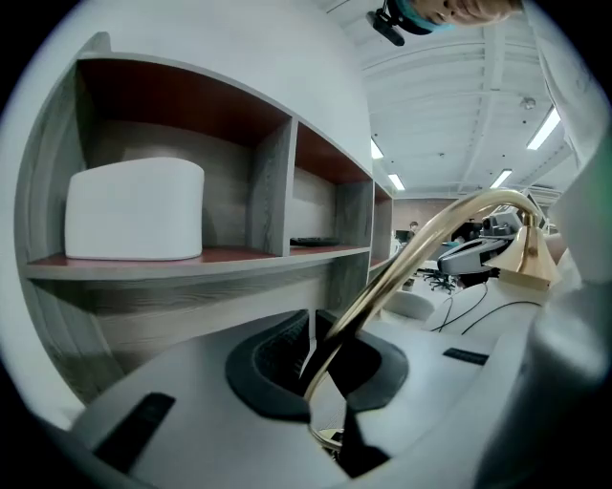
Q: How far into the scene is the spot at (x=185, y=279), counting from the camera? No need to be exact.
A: 200 millimeters
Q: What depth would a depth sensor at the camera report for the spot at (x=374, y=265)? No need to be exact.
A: 471 millimeters
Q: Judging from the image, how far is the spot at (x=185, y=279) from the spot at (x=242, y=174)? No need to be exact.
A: 224 millimeters
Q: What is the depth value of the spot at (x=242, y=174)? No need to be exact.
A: 260 millimeters
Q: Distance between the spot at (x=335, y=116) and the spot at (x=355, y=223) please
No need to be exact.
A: 434 millimeters
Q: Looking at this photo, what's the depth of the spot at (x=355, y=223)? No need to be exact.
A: 444 millimeters
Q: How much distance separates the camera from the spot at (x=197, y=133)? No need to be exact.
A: 183 millimeters
